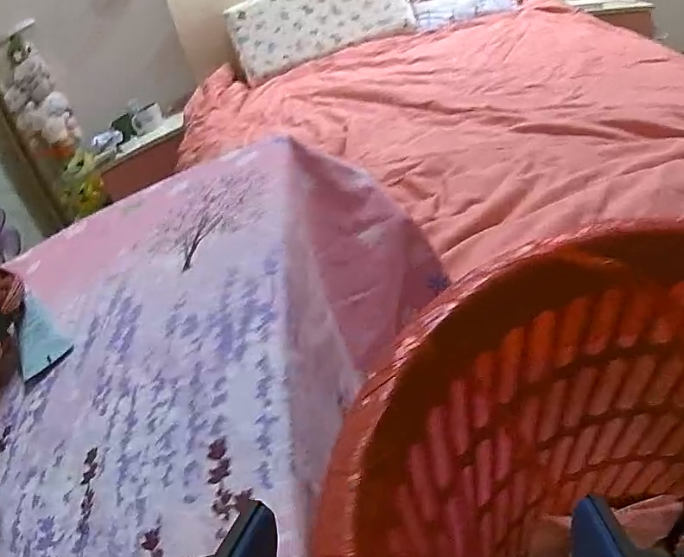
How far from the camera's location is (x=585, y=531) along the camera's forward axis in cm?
9.3

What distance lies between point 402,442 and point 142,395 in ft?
0.395

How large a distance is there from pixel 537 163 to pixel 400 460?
2.440ft

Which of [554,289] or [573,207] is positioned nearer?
[554,289]

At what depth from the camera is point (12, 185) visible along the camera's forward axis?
1.928 metres

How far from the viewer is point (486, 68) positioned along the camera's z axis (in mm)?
1315

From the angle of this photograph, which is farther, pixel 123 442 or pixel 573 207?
pixel 573 207

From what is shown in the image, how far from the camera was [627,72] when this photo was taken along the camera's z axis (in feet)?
3.541

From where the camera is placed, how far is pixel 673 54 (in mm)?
1148

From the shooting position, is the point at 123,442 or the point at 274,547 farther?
the point at 123,442

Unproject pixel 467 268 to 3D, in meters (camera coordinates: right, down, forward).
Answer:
(0.153, -0.014, 0.644)

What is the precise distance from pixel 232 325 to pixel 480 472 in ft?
0.452

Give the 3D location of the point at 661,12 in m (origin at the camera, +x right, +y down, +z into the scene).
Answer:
(1.512, -1.441, 2.111)

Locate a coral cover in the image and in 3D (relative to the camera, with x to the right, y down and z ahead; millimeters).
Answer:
[601, 121], at (466, -311, 884)

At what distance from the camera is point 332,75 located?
1.631 metres

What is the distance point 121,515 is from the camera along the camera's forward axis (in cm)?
17.6

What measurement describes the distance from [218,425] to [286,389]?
0.030 meters

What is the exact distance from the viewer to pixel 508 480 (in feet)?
0.850
